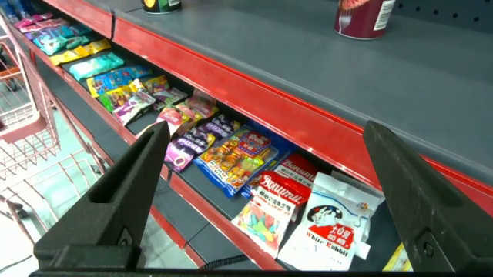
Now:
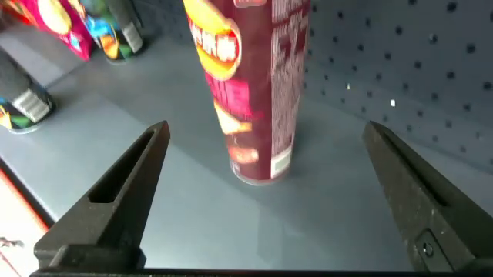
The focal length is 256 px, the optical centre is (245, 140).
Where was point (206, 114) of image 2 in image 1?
[305, 14]
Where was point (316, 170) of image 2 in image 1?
[403, 36]
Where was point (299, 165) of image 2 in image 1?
[389, 34]
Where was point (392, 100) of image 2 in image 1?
out of view
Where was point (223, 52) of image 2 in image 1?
out of view
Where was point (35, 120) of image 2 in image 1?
[170, 4]
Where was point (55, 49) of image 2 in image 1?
out of view
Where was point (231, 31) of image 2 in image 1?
out of view
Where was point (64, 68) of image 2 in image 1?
out of view
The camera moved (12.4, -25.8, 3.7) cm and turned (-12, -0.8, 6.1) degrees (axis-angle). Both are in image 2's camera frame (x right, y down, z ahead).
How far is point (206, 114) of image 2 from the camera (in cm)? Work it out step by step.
In image 1: (305, 14)
Lens distortion: small
Corrected for the turn = (305, 14) rotated by (12, 0.8, -6.1) degrees = (299, -69)
Parallax in y = -69 - 114 = -183 px
Pixels from centre = -69 - 140 = -209 px
Depth = (focal length · move down - pixels from centre · move ahead) / parallax = (256 · (-25.8) - (-209) · 3.7) / (-183) = (-6604.8 - (-773.3)) / (-183) = -5831.5 / (-183) = 31.9 cm
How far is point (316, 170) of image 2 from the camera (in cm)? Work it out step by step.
In image 1: (403, 36)
Lens distortion: small
Corrected for the turn = (403, 36) rotated by (12, 0.8, -6.1) degrees = (412, -54)
Parallax in y = -54 - 170 = -224 px
Pixels from centre = -54 - 140 = -194 px
Depth = (focal length · move down - pixels from centre · move ahead) / parallax = (256 · (-25.8) - (-194) · 3.7) / (-224) = (-6604.8 - (-717.8)) / (-224) = -5887 / (-224) = 26.3 cm
